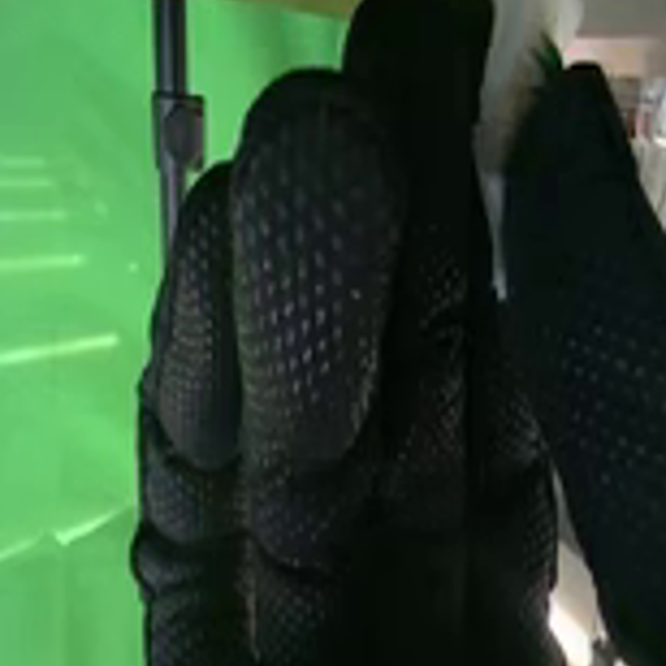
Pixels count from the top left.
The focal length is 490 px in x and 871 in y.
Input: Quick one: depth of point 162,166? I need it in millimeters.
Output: about 364 millimeters
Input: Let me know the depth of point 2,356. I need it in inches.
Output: about 40 inches
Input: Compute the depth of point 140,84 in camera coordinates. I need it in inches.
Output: about 43 inches
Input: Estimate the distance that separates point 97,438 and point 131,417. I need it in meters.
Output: about 0.08 meters
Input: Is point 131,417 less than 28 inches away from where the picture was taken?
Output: nope
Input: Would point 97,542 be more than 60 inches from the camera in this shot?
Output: nope
